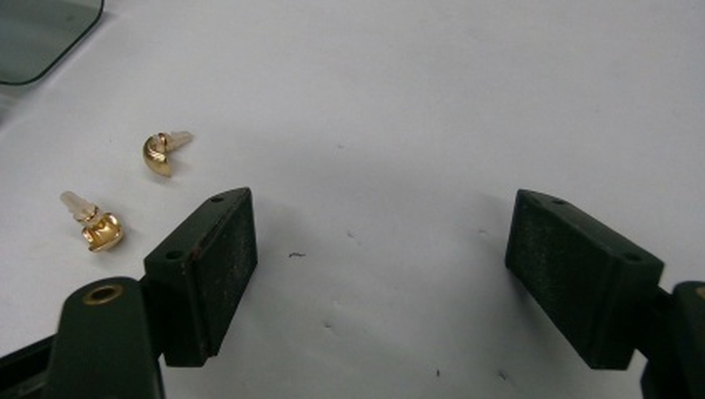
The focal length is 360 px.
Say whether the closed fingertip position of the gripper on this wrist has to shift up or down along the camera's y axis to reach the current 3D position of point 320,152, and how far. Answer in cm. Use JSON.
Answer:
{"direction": "up", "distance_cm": 2.2}

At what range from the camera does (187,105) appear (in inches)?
5.13

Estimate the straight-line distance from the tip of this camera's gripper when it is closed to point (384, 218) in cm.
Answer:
0.3

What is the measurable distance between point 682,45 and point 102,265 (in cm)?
22.7

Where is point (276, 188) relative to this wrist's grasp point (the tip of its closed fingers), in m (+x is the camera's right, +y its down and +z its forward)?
(-0.032, -0.010, 0.002)

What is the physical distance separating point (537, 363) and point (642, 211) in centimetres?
6.1

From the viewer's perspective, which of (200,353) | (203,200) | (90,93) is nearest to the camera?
(200,353)

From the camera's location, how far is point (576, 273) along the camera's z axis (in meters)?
0.069

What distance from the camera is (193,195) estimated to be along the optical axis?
0.113 metres

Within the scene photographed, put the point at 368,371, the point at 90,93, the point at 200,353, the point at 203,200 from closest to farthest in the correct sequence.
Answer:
the point at 200,353, the point at 368,371, the point at 203,200, the point at 90,93

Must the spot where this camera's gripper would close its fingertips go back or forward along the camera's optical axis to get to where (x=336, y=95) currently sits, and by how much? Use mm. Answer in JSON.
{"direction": "forward", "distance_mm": 21}

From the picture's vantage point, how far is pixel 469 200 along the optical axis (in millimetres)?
113

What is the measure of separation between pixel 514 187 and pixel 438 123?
3.4cm

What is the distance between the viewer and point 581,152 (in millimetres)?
122

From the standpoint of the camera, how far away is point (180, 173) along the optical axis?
4.59 inches

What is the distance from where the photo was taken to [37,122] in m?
0.126

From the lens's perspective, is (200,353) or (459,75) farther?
(459,75)

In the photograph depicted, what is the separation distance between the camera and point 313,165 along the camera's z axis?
119 mm

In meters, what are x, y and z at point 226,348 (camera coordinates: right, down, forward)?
(-0.032, 0.038, 0.092)

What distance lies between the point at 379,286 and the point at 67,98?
131 millimetres

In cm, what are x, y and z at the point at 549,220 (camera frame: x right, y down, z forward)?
(4.2, 0.5, 7.7)

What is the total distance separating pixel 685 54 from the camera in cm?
14.6

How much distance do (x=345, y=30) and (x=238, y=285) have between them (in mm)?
116

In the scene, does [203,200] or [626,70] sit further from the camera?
[626,70]

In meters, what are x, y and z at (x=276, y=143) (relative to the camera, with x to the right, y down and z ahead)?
(-0.025, -0.019, 0.122)

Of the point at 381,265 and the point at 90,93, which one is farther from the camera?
the point at 90,93
